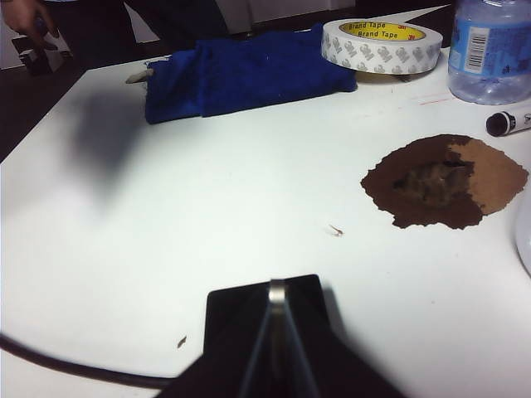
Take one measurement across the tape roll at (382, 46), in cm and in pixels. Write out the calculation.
Real size ≈ 11.1 cm
Opposite edges: (321, 41), (439, 53)
Size in pixels = sqrt((439 - 321)^2 + (53 - 41)^2) = 119 px
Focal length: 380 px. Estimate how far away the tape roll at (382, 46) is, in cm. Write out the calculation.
Depth = focal length * real size / size in pixels = 380 * 11.1 / 119 = 35.4 cm
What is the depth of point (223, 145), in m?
0.314
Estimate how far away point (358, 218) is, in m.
0.223
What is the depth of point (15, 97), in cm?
310.5
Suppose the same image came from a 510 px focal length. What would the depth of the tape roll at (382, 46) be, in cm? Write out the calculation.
Depth = focal length * real size / size in pixels = 510 * 11.1 / 119 = 47.6 cm
